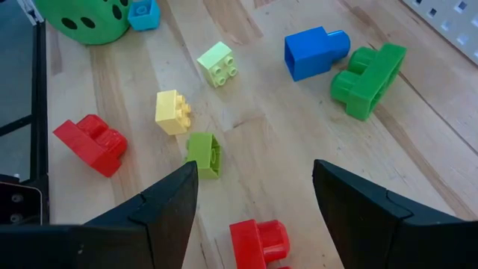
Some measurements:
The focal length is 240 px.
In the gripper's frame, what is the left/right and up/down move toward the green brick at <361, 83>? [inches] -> The sideways and vertical offset from the gripper's axis to the green brick at <361, 83> is 3.5 in to the right and 0.9 in up.
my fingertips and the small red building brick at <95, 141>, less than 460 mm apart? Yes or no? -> yes
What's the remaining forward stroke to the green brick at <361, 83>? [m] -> 0.105 m from the fingertips.
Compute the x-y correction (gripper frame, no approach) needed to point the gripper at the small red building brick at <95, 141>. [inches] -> Go 5.6 in to the left and 1.2 in down.
